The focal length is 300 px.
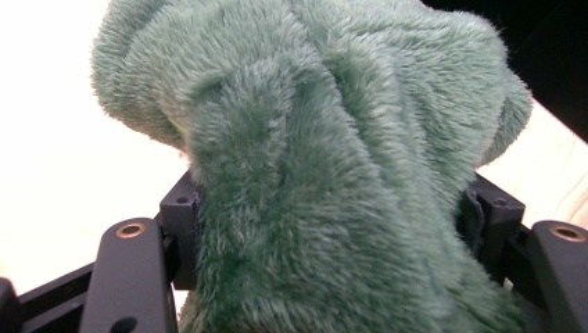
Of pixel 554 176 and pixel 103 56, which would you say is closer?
pixel 103 56

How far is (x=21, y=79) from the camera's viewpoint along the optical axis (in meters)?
0.21

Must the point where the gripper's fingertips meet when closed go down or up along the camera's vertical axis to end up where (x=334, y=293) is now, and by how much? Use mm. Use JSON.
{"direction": "down", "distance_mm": 17}

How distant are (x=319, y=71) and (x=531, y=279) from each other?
2.54 inches

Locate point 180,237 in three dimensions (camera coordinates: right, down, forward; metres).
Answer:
(-0.028, 0.018, 0.074)

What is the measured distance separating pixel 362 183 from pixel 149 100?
2.34 inches

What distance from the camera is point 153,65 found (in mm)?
75

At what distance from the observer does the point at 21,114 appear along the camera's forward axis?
0.656 feet

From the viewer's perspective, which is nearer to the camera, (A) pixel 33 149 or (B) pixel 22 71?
(A) pixel 33 149

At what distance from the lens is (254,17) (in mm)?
70

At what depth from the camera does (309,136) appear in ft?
0.21

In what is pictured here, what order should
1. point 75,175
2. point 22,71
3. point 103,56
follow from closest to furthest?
point 103,56 < point 75,175 < point 22,71

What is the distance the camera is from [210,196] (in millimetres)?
71

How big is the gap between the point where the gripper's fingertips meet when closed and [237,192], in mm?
51

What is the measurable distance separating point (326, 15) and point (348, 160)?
3.5cm

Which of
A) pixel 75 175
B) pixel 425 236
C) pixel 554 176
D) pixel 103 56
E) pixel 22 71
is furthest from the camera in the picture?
pixel 554 176

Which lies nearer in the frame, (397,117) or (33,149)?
(397,117)

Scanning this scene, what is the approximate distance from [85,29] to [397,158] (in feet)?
0.97

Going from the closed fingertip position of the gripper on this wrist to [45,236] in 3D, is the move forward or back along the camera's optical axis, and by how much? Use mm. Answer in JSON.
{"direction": "forward", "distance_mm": 50}

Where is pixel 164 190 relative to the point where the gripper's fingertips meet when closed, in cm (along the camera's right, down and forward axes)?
(-9.0, 0.7, 7.3)

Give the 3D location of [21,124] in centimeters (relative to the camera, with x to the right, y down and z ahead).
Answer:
(-17.9, -2.8, 19.6)

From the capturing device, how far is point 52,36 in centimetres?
24.1

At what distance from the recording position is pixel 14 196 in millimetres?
172

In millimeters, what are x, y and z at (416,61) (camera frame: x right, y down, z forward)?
(28, -24, 67)

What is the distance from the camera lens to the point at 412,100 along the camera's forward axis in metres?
0.07

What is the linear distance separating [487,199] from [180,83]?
0.08 meters
